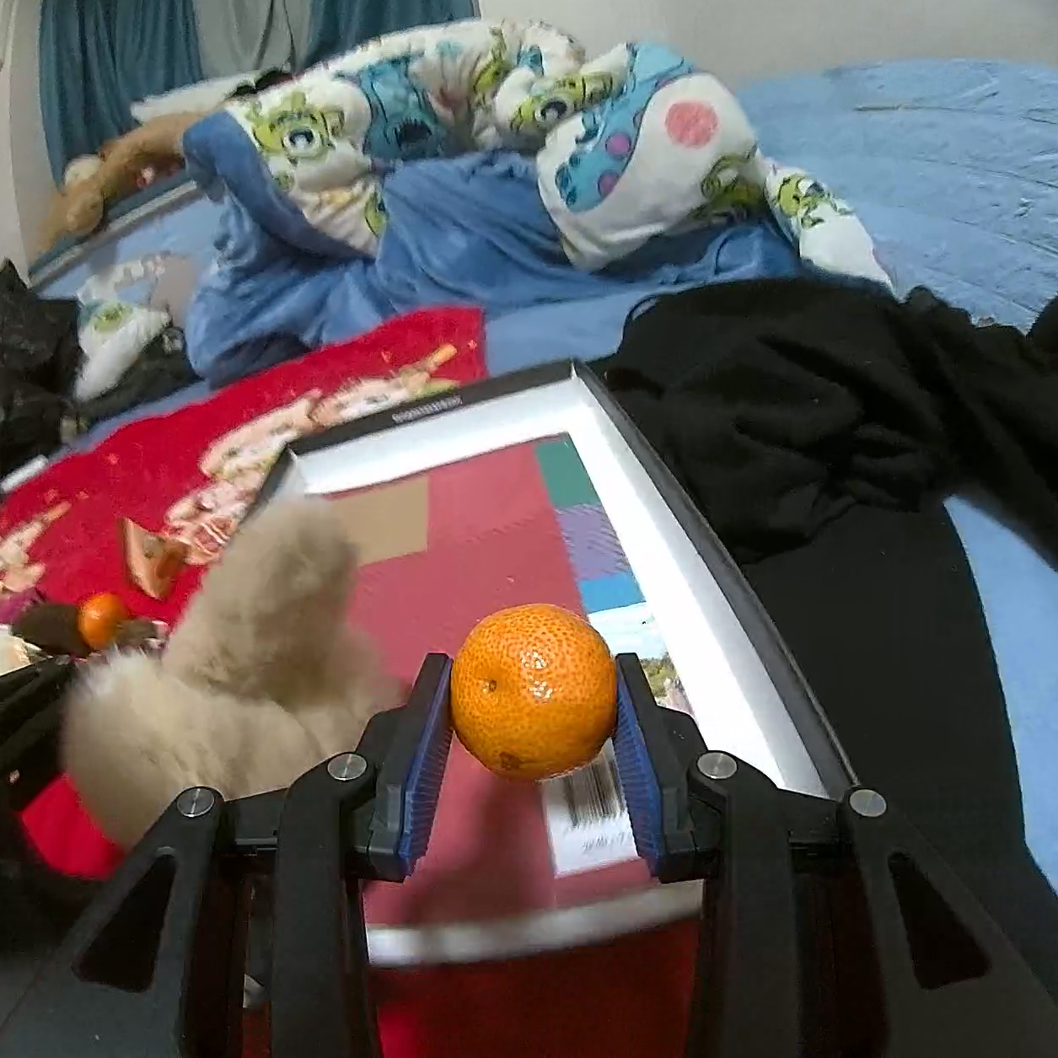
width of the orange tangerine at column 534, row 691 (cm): 3.5
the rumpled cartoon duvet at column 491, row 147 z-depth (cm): 84.5
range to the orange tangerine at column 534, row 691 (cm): 9.7
